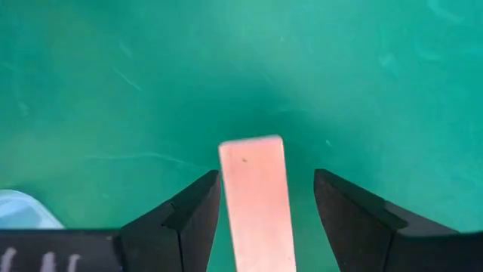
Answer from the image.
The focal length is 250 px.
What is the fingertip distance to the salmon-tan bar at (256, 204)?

1.2 cm

